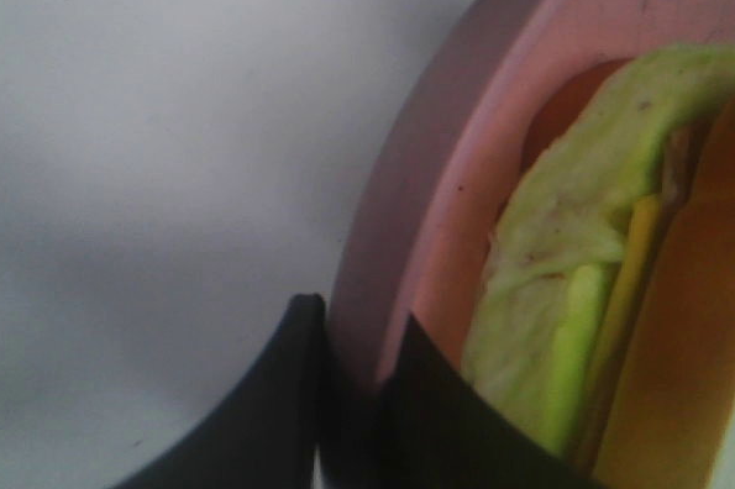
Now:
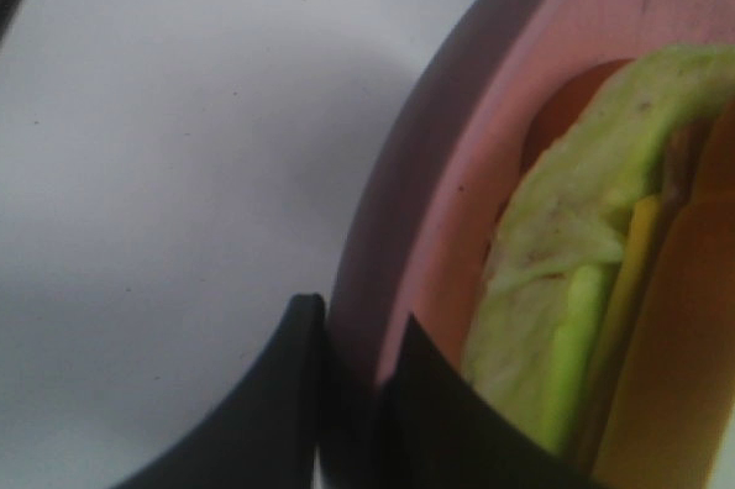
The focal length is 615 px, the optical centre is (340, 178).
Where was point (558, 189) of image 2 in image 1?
moved
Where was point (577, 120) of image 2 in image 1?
moved
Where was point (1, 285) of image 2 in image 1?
out of view
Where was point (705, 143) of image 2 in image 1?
moved
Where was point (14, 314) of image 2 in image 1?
out of view
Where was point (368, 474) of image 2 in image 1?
on the gripper
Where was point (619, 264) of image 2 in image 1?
moved
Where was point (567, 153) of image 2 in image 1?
moved
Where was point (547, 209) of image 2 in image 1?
moved
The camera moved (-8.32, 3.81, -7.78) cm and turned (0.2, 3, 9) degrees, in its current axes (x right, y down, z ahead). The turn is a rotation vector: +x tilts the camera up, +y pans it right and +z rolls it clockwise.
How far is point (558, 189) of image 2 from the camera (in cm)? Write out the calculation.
Match in image 1: it moved, so can't triangulate
Depth by eye: about 12.2 cm
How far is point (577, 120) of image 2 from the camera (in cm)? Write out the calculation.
Match in image 1: it moved, so can't triangulate
Depth by eye: about 12.5 cm
